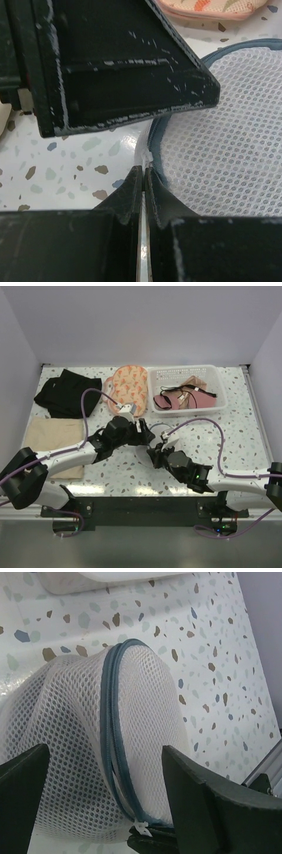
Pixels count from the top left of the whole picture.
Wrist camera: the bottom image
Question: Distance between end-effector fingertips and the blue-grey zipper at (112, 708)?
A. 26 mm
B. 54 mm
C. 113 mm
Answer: A

